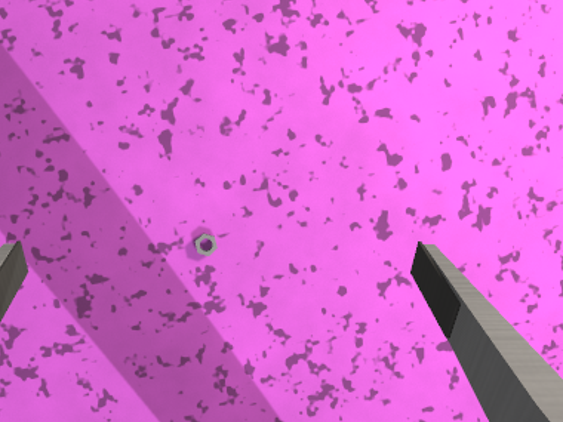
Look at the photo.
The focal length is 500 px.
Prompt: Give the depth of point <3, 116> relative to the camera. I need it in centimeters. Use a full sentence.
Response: Point <3, 116> sits 29.5 centimetres from the camera.

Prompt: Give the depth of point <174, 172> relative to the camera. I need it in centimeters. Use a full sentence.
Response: Point <174, 172> sits 31.3 centimetres from the camera.

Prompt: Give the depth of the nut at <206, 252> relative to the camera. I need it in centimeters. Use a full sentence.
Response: The nut at <206, 252> sits 31.1 centimetres from the camera.

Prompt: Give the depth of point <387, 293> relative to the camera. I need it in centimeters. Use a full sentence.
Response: Point <387, 293> sits 33.9 centimetres from the camera.

